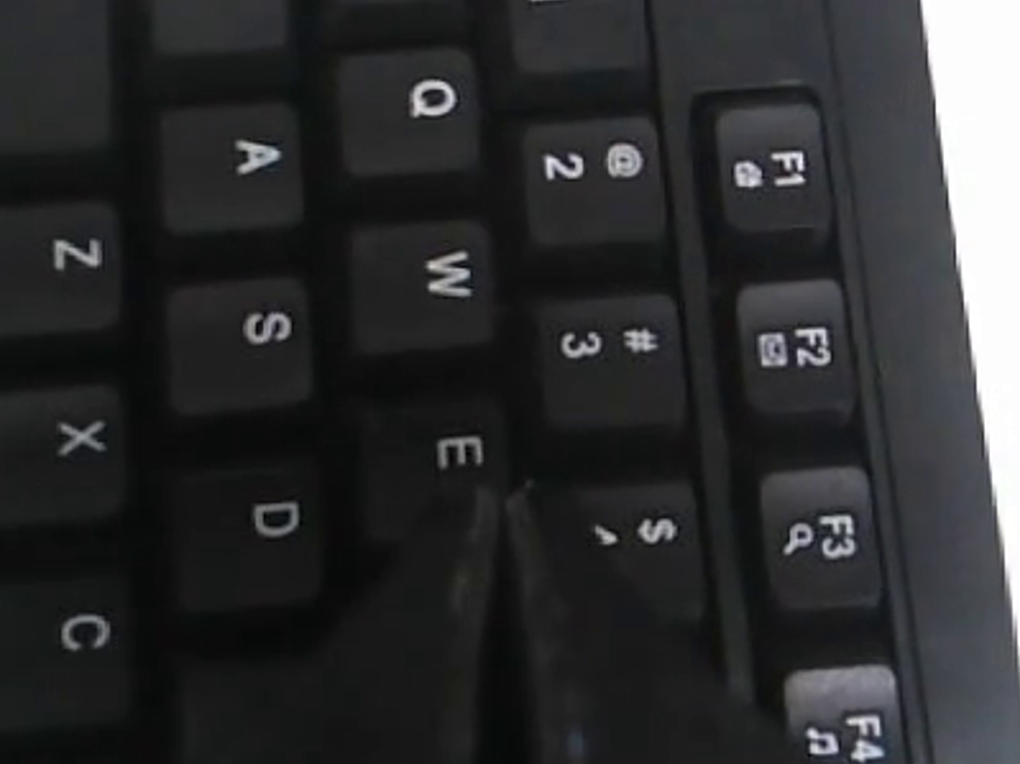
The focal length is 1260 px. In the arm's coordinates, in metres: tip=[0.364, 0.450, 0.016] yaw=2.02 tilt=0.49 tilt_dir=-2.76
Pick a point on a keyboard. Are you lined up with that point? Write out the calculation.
Keyboard: pixel (210, 169)
Spot straight below the gripper: (496, 638)
Error right in the image: about -0.031 m
Error up in the image: about 0.047 m
Image right, in the arm's axes = (cos(yaw), sin(yaw)) = (cos(2.02), sin(2.02)) = (-0.434, 0.901)
Image up, in the arm's axes = (-sin(yaw), cos(yaw)) = (-0.901, -0.434)
Move = error right * image right + error up * image up = -0.031 * (-0.434, 0.901) + 0.047 * (-0.901, -0.434) = (-0.029, -0.048) m
Goal = tip + move = (0.364, 0.450) + (-0.029, -0.048) = (0.335, 0.402) m
Length of the move = sqrt((-0.029)^2 + (-0.048)^2) = 0.056 m
Lined up (within 0.02 m)? 0.056 >= 0.02, so no
